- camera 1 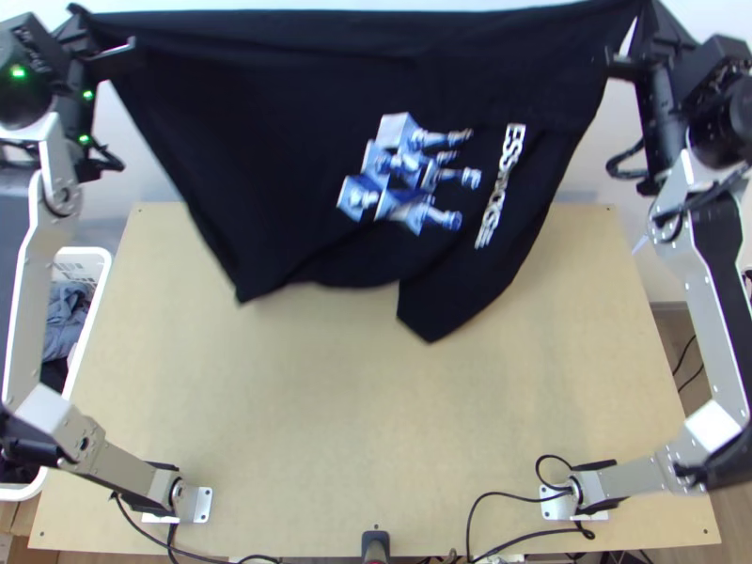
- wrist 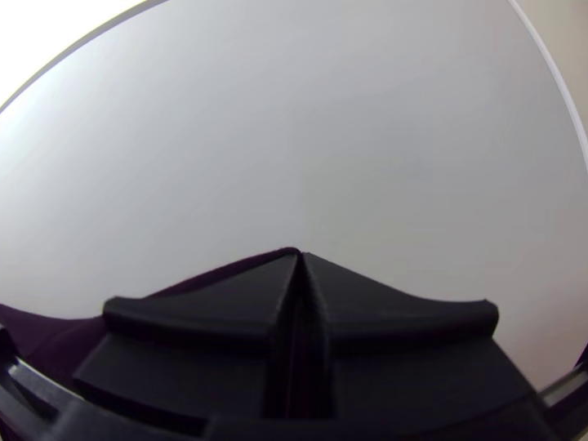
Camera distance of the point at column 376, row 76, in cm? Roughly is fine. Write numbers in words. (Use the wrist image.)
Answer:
Thirty-nine centimetres.
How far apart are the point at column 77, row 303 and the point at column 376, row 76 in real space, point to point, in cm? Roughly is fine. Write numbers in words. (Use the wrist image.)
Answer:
Seventy-four centimetres.
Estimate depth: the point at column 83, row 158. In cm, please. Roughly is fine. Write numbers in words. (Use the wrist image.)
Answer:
Forty-seven centimetres.
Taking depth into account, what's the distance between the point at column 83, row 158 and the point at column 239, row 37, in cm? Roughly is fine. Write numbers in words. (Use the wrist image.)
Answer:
Forty-one centimetres.
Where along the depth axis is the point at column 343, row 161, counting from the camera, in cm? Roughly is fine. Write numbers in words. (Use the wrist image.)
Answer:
Forty centimetres.
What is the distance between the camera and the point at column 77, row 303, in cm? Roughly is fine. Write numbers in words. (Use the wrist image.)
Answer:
Forty-six centimetres.
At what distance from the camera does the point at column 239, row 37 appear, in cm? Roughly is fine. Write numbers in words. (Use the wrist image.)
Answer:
Forty-two centimetres.
